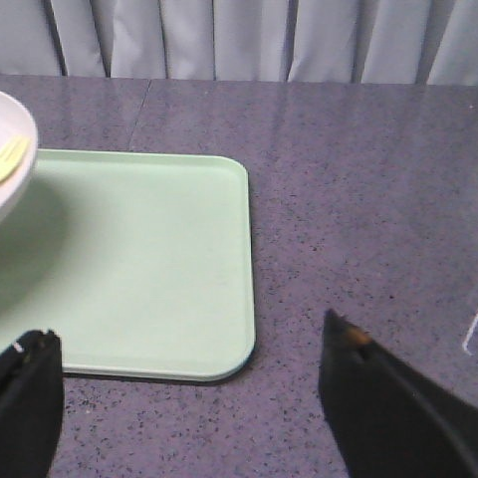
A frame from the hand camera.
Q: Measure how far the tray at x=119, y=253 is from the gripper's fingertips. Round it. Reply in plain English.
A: roughly 0.29 m
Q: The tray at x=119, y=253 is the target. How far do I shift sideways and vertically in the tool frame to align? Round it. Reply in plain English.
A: Shift 0.05 m left and 0.09 m down.
